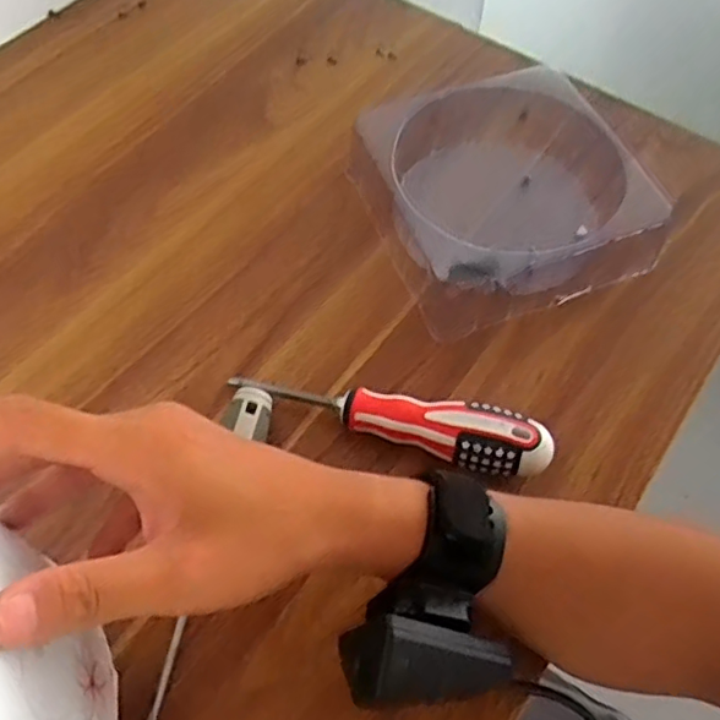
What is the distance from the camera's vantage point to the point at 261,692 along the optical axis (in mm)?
336

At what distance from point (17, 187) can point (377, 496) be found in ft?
1.266

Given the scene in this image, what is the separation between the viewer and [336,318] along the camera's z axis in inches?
17.51

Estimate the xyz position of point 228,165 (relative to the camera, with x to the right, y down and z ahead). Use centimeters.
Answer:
(-9.9, -14.6, 51.9)

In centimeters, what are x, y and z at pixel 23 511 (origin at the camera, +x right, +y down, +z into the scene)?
(-14.4, 6.5, 29.4)

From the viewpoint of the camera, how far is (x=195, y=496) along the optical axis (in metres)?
0.238

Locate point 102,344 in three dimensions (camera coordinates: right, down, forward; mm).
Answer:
(-163, -10, 434)

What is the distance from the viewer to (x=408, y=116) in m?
0.473

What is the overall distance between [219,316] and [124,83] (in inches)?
9.57

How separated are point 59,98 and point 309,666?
0.468m

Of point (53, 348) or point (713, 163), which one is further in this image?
point (713, 163)

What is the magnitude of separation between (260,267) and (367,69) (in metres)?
0.235

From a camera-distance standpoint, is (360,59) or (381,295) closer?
(381,295)

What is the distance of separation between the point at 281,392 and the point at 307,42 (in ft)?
1.181

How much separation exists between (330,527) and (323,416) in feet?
0.501

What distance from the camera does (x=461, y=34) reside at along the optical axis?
625 mm

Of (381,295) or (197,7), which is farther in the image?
(197,7)

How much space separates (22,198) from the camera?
49.3 centimetres

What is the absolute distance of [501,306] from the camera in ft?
1.495

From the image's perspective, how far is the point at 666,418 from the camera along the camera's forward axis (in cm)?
41.7

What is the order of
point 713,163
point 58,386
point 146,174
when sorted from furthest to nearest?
point 713,163 → point 146,174 → point 58,386

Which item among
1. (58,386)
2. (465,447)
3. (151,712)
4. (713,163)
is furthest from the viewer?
(713,163)

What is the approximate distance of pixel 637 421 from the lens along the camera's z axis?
0.416 meters
